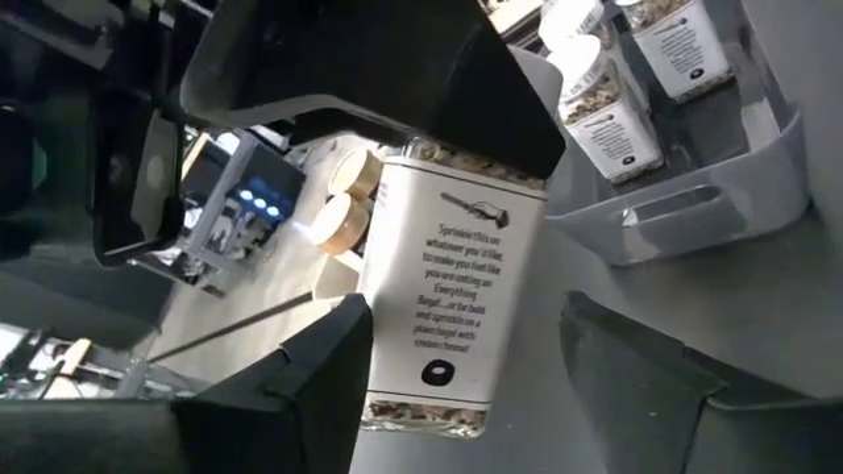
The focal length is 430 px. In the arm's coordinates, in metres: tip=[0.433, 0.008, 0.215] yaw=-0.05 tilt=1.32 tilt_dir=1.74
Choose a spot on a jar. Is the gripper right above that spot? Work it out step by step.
Jar: at (441, 316)
Going straight down, the gripper lands at: (464, 315)
Gap right in the picture: about -0.006 m
Gap up in the picture: about 0.002 m
Picture right, in the arm's axes = (cos(yaw), sin(yaw)) = (cos(-0.05), sin(-0.05)) = (0.999, -0.050)
Picture up, in the arm's axes = (-sin(yaw), cos(yaw)) = (0.050, 0.999)
Move = gap right * picture right + gap up * picture up = -0.006 * (0.999, -0.050) + 0.002 * (0.050, 0.999) = (-0.006, 0.002) m
Goal = tip + move = (0.433, 0.008) + (-0.006, 0.002) = (0.427, 0.010) m
Distance to move = sqrt((-0.006)^2 + 0.002^2) = 0.006 m
Lined up (within 0.02 m)? 0.006 < 0.02, so yes
